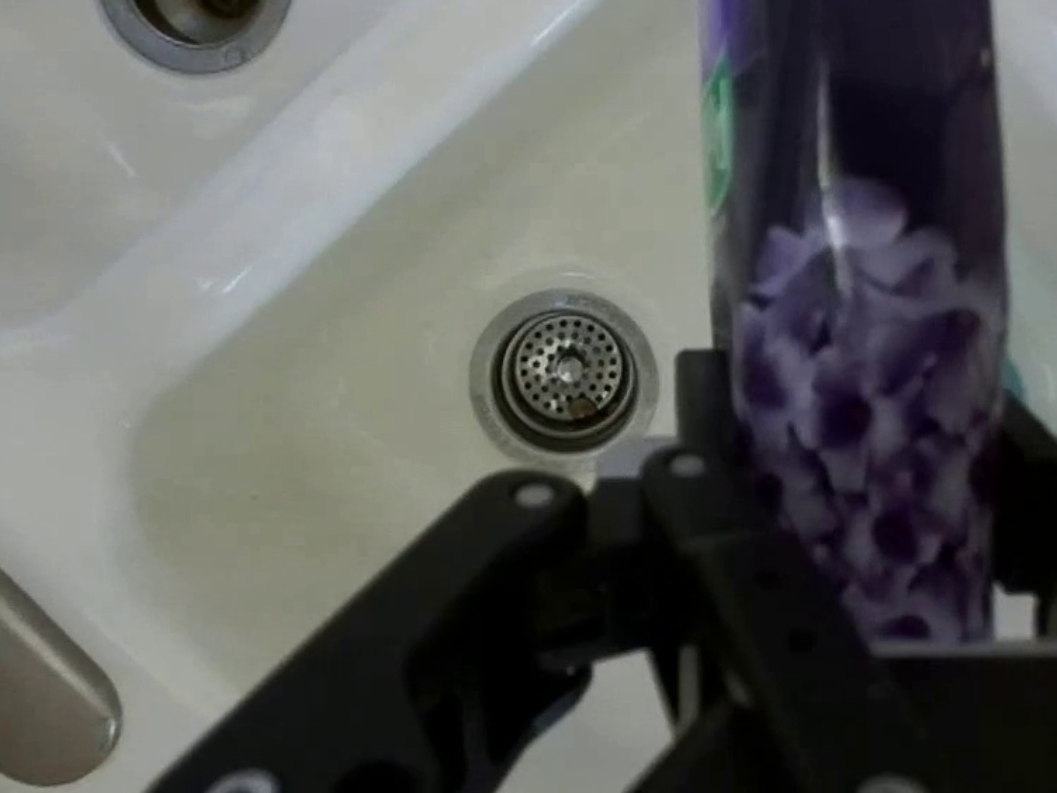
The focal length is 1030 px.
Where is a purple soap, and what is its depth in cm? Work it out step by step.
Location: (851, 101)
Endpoints: (711, 215), (1002, 203)
Apparent span = √((1002 - 711)² + (215 - 203)²) = 291 px
True span ≈ 3.7 cm
Depth = focal length × true span / apparent span = 1030 × 3.7 / 291 = 13.1 cm
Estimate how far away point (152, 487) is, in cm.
47.1
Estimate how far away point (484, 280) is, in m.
0.61
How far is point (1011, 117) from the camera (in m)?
0.43
